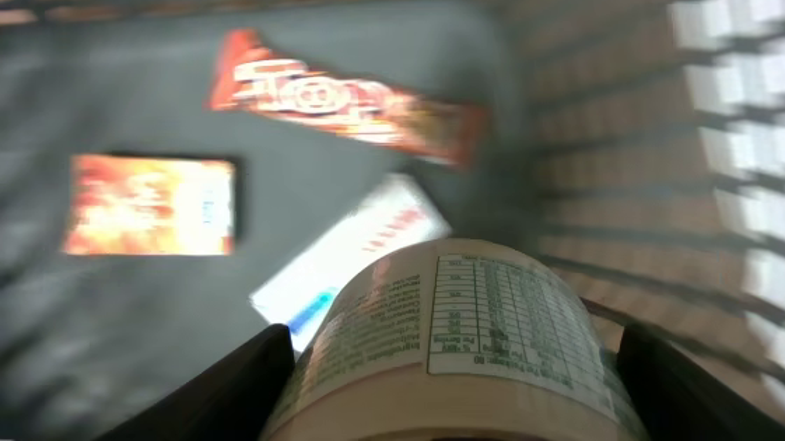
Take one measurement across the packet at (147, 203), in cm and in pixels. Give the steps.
Physical size ≈ 5.1 cm
Opposite edges: (147, 253), (148, 158)
Size in the image = √((148 − 147)² + (253 − 158)²) = 95 px
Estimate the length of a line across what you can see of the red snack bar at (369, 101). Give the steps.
Physical size ≈ 18.9 cm
Opposite edges: (218, 66), (483, 128)
Size in the image = √((483 − 218)² + (128 − 66)²) = 272 px
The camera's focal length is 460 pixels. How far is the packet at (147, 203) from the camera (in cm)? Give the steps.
Depth = focal length × physical size / size in the image = 460 × 5.1 / 95 = 24.7 cm
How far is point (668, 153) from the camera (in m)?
0.272
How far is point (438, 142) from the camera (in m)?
0.336
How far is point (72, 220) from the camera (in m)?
0.250
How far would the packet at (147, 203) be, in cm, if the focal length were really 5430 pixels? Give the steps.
Depth = focal length × physical size / size in the image = 5430 × 5.1 / 95 = 291.5 cm
